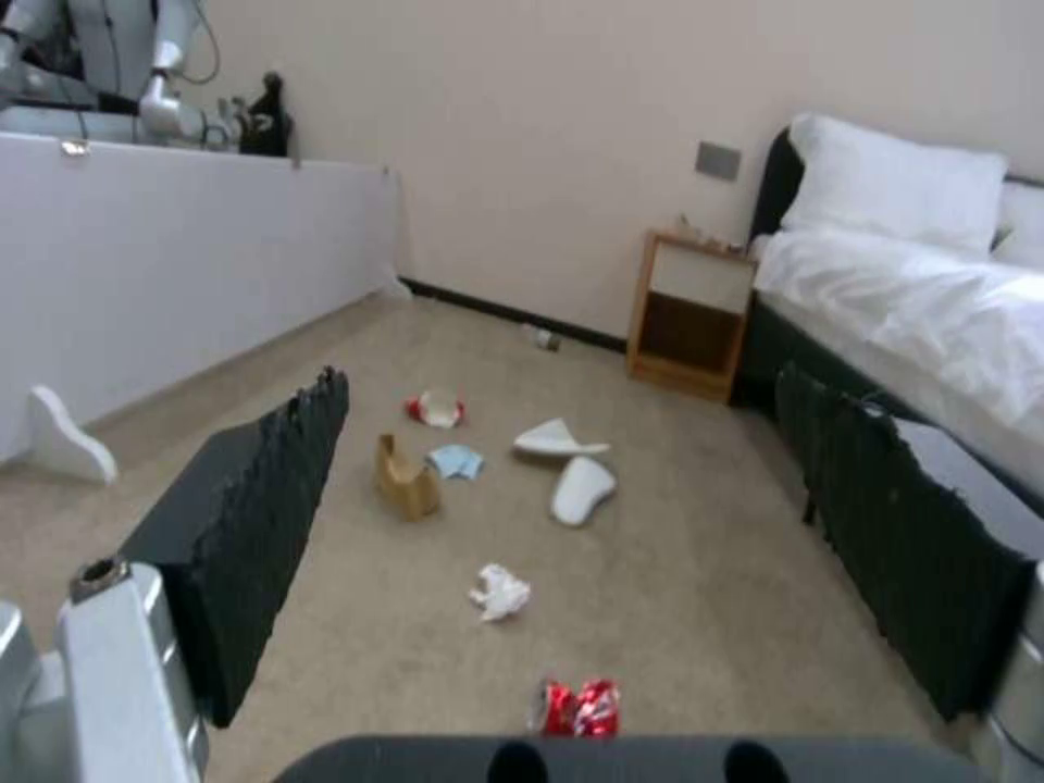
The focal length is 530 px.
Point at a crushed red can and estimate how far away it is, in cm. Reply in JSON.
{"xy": [576, 707], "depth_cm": 69.6}
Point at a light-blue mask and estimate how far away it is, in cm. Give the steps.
Pixel: (457, 462)
Opposite edges: (431, 462), (484, 462)
Span in the image = 484 − 431 = 53 px
Actual span ≈ 12.5 cm
Distance from the camera = focal length × actual span ÷ span in the image = 530 × 12.5 ÷ 53 = 125.0 cm
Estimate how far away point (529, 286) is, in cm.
241.3
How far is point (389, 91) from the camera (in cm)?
232.4
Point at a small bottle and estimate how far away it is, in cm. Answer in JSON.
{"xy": [544, 337], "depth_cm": 221.1}
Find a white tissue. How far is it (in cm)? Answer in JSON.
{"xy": [501, 595], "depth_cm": 88.2}
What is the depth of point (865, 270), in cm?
126.7
